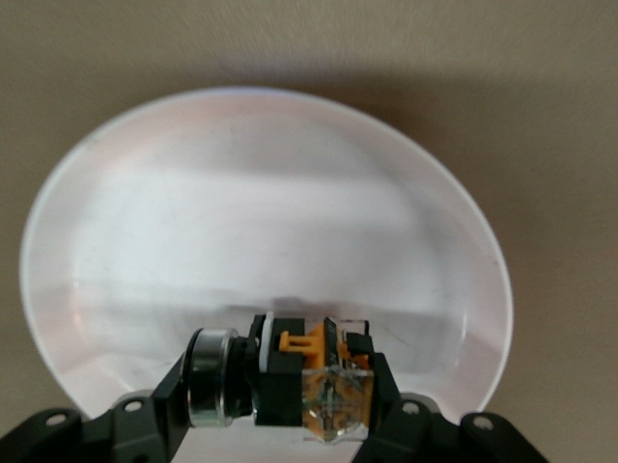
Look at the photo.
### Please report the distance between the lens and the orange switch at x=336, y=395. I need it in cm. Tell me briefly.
The estimated depth of the orange switch at x=336, y=395 from the camera is 12.8 cm.

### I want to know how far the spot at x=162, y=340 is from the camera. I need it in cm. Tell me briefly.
The depth of the spot at x=162, y=340 is 16.1 cm.

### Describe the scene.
A black gripper holds a small component with black, orange and clear plastic parts and a shiny metal band. Below it is a round white dish, slightly out of focus, on a plain tan surface.

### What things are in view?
A black gripper, a small black, orange and clear part with a metal-banded round end, and a white dish on a tan surface.

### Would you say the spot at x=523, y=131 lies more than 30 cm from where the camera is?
no

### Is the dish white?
Yes, it's white.

